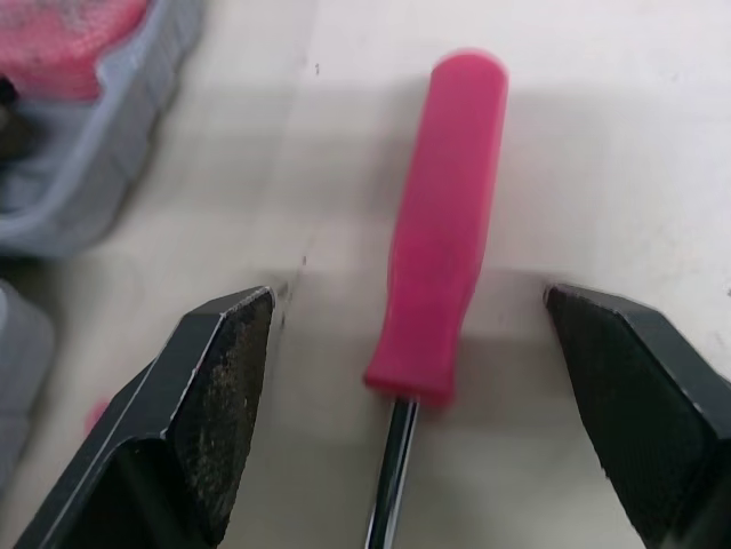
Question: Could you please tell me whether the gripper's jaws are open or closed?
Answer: Open, not gripping anything

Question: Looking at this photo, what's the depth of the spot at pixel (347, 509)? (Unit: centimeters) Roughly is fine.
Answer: 9 cm.

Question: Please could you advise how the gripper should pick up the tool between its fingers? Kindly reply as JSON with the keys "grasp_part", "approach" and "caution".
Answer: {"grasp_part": "middle of the handle", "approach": "move so the fingers are on either side of the handle, align them across its width, then close gently", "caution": "grip firmly enough to stop the tool rotating, and keep the tip of the shaft clear of people and other objects"}

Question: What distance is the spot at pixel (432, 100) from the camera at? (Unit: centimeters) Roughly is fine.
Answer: 11 cm.

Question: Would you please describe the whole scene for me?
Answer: A screwdriver with a pink handle and a shiny metal shaft lies on a pale, slightly marked surface, between two black gripper fingers. At the upper left is part of a grey tray holding a pink item with dark smudges and something dark beside it. Another grey object is partly visible at the left edge.

